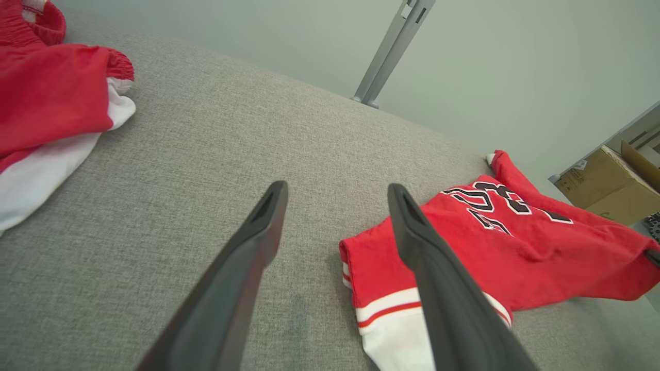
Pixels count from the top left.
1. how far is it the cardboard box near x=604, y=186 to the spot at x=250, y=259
Approx. 50.9 inches.
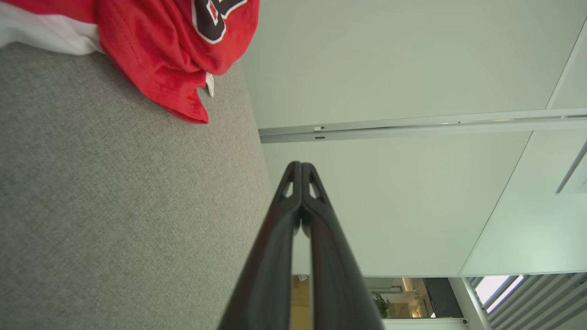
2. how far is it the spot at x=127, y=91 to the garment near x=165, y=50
Approx. 1.5 inches.
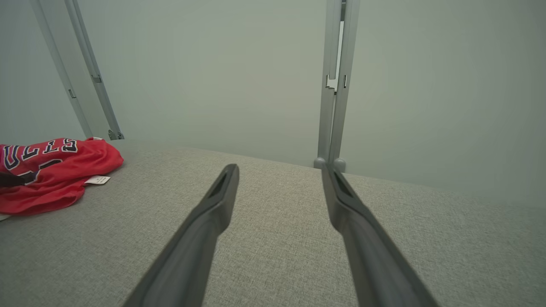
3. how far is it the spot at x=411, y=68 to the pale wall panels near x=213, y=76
Approx. 21.5 inches.
